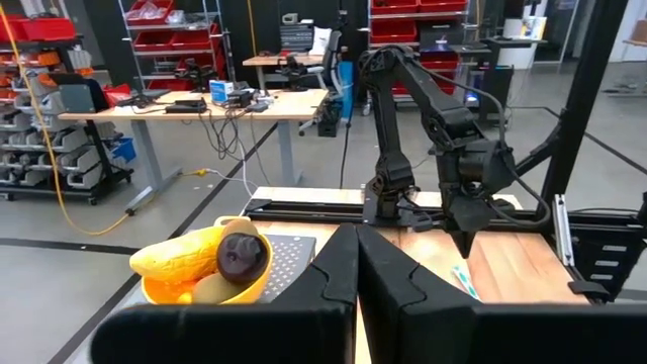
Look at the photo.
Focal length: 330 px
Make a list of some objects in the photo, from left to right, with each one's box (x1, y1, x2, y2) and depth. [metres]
metal shelving rack: [0, 37, 132, 205], 2.579 m
red storage bin: [22, 18, 76, 41], 2.215 m
metal shelving rack: [118, 0, 236, 89], 4.751 m
yellow squash: [129, 226, 223, 282], 0.384 m
red storage bin: [133, 31, 175, 52], 4.717 m
yellow bowl: [142, 235, 273, 304], 0.365 m
red storage bin: [171, 24, 220, 51], 4.567 m
brown kiwi: [192, 273, 249, 304], 0.355 m
brown kiwi: [221, 219, 259, 239], 0.395 m
perforated metal plate: [259, 235, 315, 302], 0.510 m
black office chair: [299, 30, 344, 136], 3.617 m
red storage bin: [370, 19, 418, 43], 4.182 m

